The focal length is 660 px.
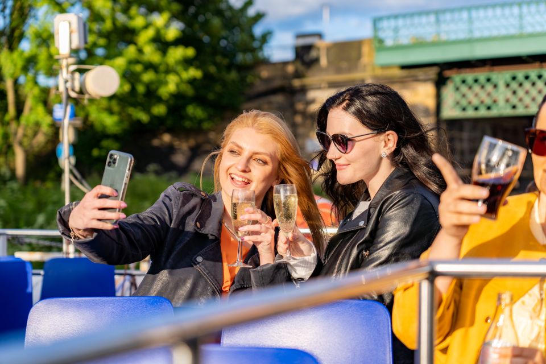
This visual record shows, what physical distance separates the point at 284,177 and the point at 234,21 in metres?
17.4

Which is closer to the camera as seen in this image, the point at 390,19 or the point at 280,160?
the point at 280,160

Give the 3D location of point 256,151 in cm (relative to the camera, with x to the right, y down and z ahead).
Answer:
(-8, -15, 318)

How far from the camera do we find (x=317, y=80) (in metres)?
21.3

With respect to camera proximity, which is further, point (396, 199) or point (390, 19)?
point (390, 19)

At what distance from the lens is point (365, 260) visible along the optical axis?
2.56 meters

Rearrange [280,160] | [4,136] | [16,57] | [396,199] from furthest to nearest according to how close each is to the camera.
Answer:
[4,136]
[16,57]
[280,160]
[396,199]

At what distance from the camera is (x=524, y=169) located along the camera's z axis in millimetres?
27500

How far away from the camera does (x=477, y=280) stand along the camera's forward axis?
75.8 inches

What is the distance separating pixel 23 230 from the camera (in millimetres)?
5523

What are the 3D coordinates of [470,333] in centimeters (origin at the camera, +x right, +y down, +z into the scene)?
(56, 43, 187)

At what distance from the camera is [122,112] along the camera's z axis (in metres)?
18.3

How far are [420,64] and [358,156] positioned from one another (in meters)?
17.5

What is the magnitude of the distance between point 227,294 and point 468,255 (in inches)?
54.1

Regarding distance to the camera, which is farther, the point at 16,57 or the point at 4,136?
the point at 4,136

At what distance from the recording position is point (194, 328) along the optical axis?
793mm

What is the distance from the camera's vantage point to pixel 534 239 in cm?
190

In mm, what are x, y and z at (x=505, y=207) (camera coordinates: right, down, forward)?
(695, 77, 1973)

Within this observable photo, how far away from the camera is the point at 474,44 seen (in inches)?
707

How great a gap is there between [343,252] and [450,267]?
1.29 metres

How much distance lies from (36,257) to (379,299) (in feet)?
14.6

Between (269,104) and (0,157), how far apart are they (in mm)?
8554

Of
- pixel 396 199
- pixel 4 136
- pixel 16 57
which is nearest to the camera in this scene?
pixel 396 199
